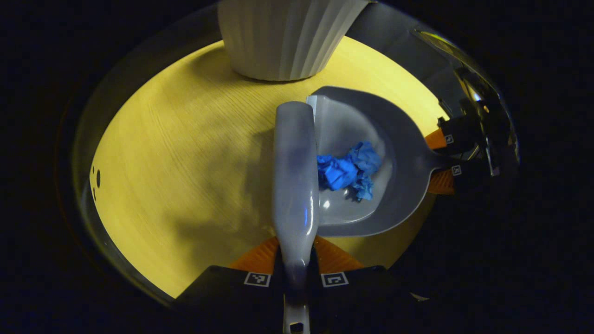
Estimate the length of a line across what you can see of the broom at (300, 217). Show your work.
Actual size ≈ 3.6 cm
Endpoints: (273, 218), (318, 217)
Apparent size = √((318 − 273)² + (218 − 217)²) = 45 px
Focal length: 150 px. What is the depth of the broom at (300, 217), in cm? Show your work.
Depth = focal length × actual size ÷ apparent size = 150 × 3.6 ÷ 45 = 12.0 cm
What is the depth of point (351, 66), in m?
0.229
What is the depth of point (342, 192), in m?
0.178
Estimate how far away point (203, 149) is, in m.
0.170
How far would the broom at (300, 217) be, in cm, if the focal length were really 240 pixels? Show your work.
Depth = focal length × actual size ÷ apparent size = 240 × 3.6 ÷ 45 = 19.2 cm
